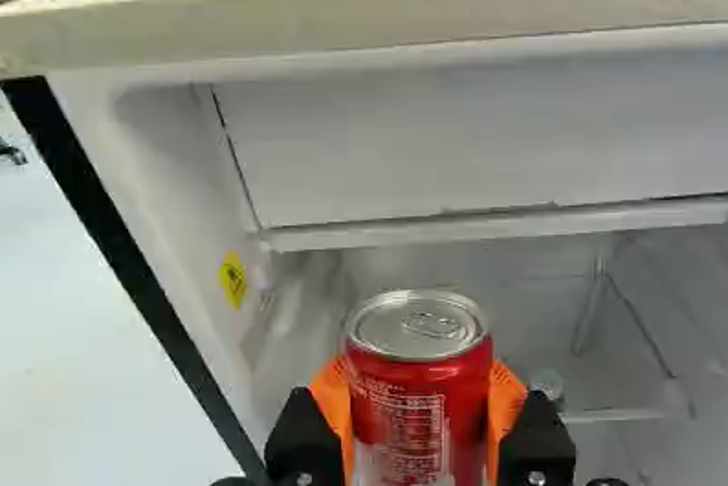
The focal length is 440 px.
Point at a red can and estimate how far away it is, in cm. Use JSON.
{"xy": [430, 481], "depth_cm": 17.6}
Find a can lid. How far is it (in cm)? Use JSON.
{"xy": [400, 325], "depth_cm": 17.6}
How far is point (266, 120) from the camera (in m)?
0.22
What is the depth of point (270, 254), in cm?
31.3
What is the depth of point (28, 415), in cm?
97.7
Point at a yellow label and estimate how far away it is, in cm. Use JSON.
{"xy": [233, 281], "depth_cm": 26.5}
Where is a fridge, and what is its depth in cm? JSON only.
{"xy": [697, 165], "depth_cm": 26.8}
